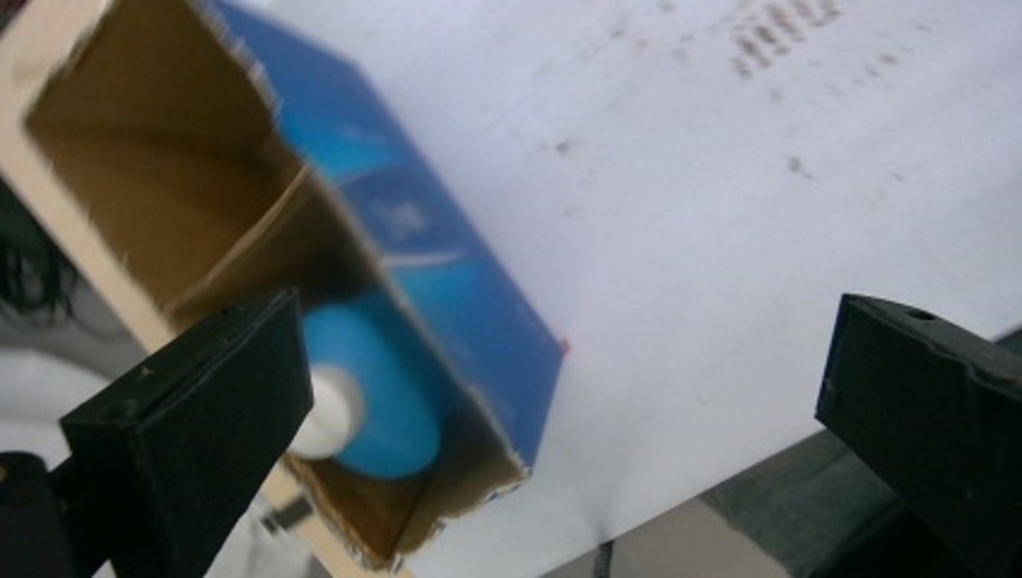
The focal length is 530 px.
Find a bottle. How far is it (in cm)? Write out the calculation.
Location: (374, 422)
Edges: (366, 474), (383, 294)
Apparent size = √((383 - 366)² + (474 - 294)²) = 181 px
Physical size ≈ 7.8 cm
Distance = focal length · physical size / apparent size = 530 · 7.8 / 181 = 22.8 cm
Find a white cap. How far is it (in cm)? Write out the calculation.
Location: (331, 425)
Edges: (319, 459), (343, 371)
Apparent size = √((343 - 319)² + (459 - 371)²) = 91 px
Physical size ≈ 3.5 cm
Distance = focal length · physical size / apparent size = 530 · 3.5 / 91 = 20.4 cm
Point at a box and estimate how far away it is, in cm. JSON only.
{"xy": [215, 167], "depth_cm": 32.2}
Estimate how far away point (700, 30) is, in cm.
31.5
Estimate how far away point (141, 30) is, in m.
0.23
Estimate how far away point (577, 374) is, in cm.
37.3
